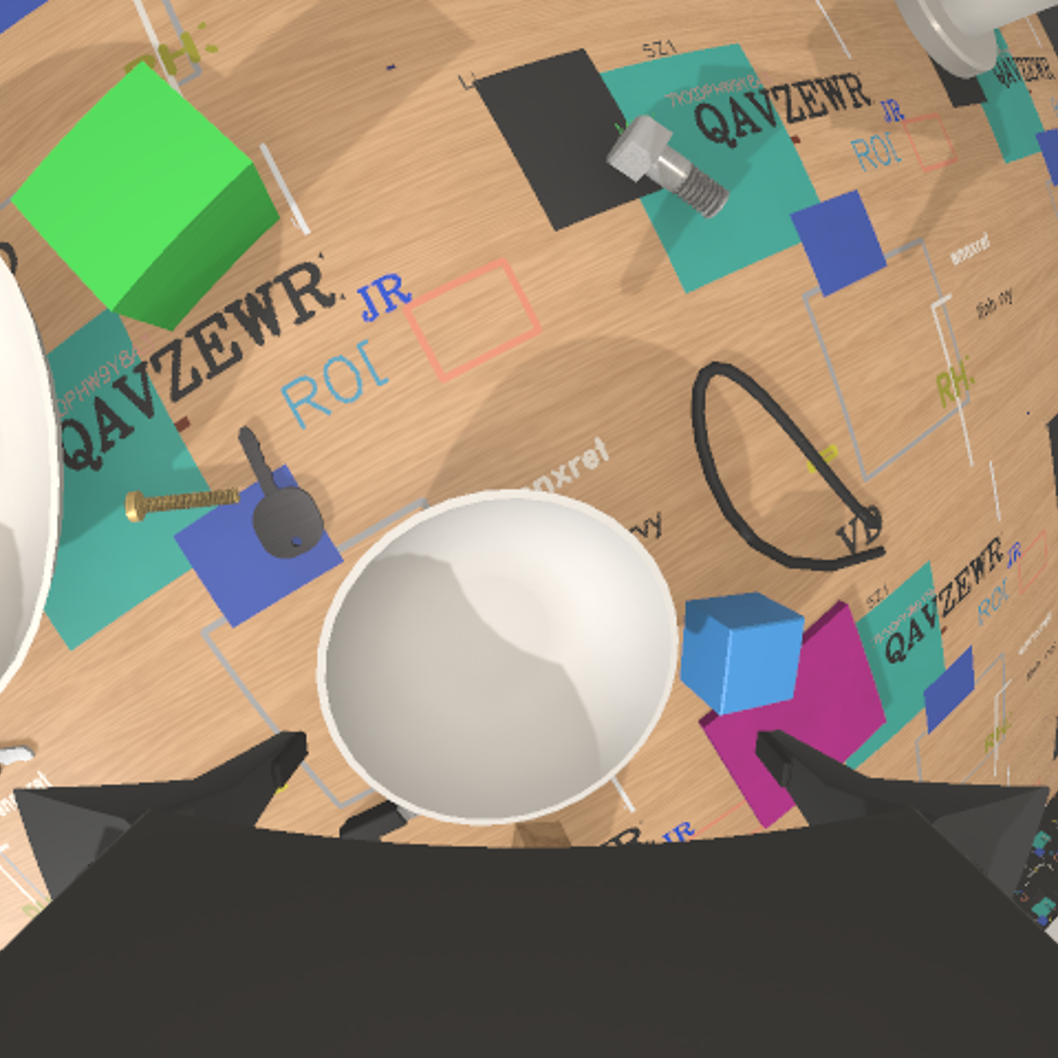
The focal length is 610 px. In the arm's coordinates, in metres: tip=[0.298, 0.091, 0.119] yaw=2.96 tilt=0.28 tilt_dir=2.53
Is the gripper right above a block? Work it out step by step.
Block: pixel (741, 651)
Going straight down, the gripper lands at: (463, 607)
Offset right in the image: about 0.105 m
Offset up in the image: about -0.017 m
Image right, in the arm's axes = (cos(yaw), sin(yaw)) = (cos(2.96), sin(2.96)) = (-0.984, 0.181)
Image up, in the arm's axes = (-sin(yaw), cos(yaw)) = (-0.181, -0.984)
Move = offset right * image right + offset up * image up = 0.105 * (-0.984, 0.181) + (-0.017) * (-0.181, -0.984) = (-0.100, 0.036) m
New position = tip + move = (0.298, 0.091) + (-0.100, 0.036) = (0.198, 0.127) m
Distance to move = sqrt((-0.100)^2 + 0.036^2) = 0.106 m
Lined up (within 0.02 m)? 0.106 >= 0.02, so no
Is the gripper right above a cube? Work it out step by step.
Cube: pixel (146, 201)
Going straight down, the gripper lands at: (463, 607)
Offset right in the image: about -0.098 m
Offset up in the image: about 0.142 m
Image right, in the arm's axes = (cos(yaw), sin(yaw)) = (cos(2.96), sin(2.96)) = (-0.984, 0.181)
Image up, in the arm's axes = (-sin(yaw), cos(yaw)) = (-0.181, -0.984)
Move = offset right * image right + offset up * image up = -0.098 * (-0.984, 0.181) + 0.142 * (-0.181, -0.984) = (0.071, -0.157) m
New position = tip + move = (0.298, 0.091) + (0.071, -0.157) = (0.369, -0.066) m
Distance to move = sqrt(0.071^2 + (-0.157)^2) = 0.172 m
Lined up (within 0.02 m)? 0.172 >= 0.02, so no
